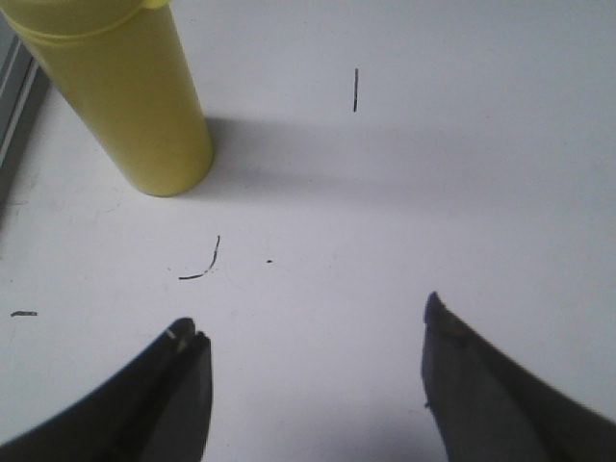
Question: fingertips to the yellow bottle, forward component along the gripper's axis only in inches?
Answer: roughly 5.0 in

Question: Is the yellow bottle sitting left or right of the fingertips?
Answer: left

Question: In the gripper's frame of reference, is the yellow bottle up or down from the jaws' axis, and how much in inches?
Answer: up: 1.8 in

